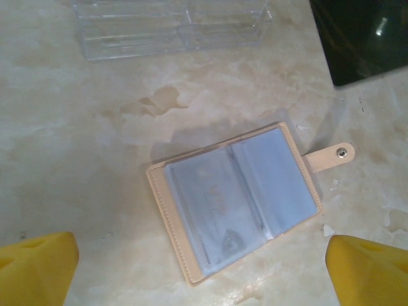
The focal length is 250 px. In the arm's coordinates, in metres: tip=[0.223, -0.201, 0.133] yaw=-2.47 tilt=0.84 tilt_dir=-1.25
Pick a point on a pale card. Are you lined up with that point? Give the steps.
Pale card: at (207, 204)
Going straight down, the gripper lands at: (147, 241)
Offset right in the picture ~ 0.048 m
Offset up in the picture ~ 0.031 m
Picture right, in the arm's axes = (cos(yaw), sin(yaw)) = (cos(-2.47), sin(-2.47)) = (-0.783, -0.622)
Picture up, in the arm's axes = (-sin(yaw), cos(yaw)) = (0.622, -0.783)
Move = offset right * picture right + offset up * picture up = 0.048 * (-0.783, -0.622) + 0.031 * (0.622, -0.783) = (-0.018, -0.054) m
New position = tip + move = (0.223, -0.201) + (-0.018, -0.054) = (0.205, -0.255) m
Length of the move = sqrt((-0.018)**2 + (-0.054)**2) = 0.057 m
Lined up (within 0.02 m)? 0.057 >= 0.02, so no
